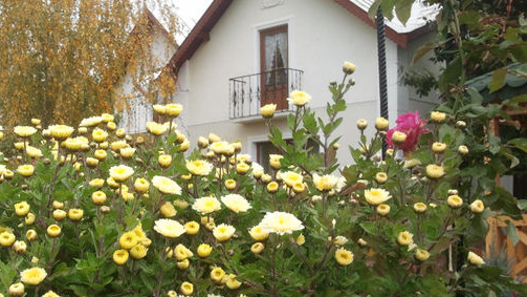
Input: Distance from the white chrysanthemum flower at column 280, row 223 to the spot at pixel column 149, row 268 in metres? A rough figure will do. Number only.
Output: 0.2
Input: How far does the spot at pixel column 483, row 185 lie from the point of view of this shot in metres? A rough figure will do. Number only.
Output: 1.2
Input: From the camera, how far is the spot at pixel column 149, row 268 in metres? A rough figure will do. Number only.
Output: 1.2
Input: The white chrysanthemum flower at column 280, row 223 is how far from the camera in metres? A rough figure will do. Number only.
Output: 1.2
